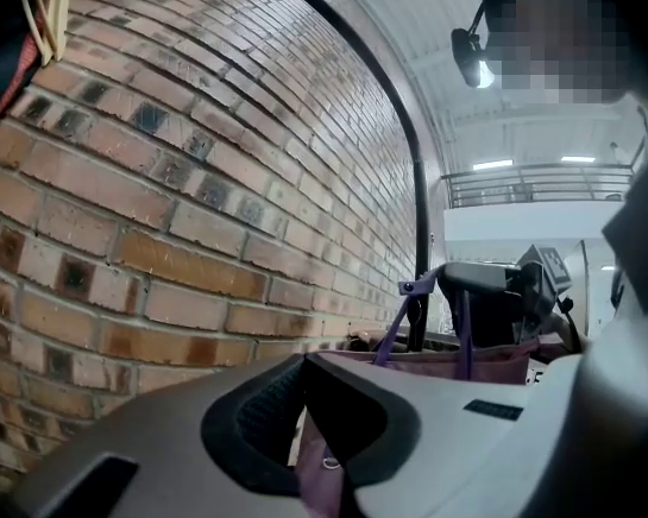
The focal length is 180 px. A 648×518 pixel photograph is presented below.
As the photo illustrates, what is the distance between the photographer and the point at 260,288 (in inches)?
12.17

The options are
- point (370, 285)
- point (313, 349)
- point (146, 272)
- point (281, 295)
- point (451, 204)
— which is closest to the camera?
point (146, 272)

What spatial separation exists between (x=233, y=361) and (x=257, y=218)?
0.852 ft

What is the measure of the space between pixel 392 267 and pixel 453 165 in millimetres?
5512

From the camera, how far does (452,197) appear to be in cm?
340.1

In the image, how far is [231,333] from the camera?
0.26 m

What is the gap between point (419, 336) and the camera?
0.24 metres

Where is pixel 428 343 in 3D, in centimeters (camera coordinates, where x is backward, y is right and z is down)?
(-59.3, 39.8, 31.5)

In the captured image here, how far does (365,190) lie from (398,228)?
36.6cm

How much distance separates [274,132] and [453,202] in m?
4.31

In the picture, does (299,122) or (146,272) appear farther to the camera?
(299,122)

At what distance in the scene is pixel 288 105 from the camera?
1.157 ft

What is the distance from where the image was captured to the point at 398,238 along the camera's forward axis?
0.88 metres

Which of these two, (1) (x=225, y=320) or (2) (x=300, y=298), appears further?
(2) (x=300, y=298)

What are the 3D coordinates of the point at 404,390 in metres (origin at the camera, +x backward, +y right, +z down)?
(-0.062, 0.035, 0.054)

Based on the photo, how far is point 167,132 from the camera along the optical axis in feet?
0.59

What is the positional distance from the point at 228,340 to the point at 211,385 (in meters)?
0.24

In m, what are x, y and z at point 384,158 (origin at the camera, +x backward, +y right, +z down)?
(-0.786, 0.294, -0.479)

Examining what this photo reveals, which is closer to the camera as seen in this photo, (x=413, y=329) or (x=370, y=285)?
(x=413, y=329)

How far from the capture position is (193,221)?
222 millimetres

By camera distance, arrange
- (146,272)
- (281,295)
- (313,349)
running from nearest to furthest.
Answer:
1. (146,272)
2. (281,295)
3. (313,349)

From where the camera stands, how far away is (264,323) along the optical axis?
31.3 cm

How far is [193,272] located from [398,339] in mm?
731
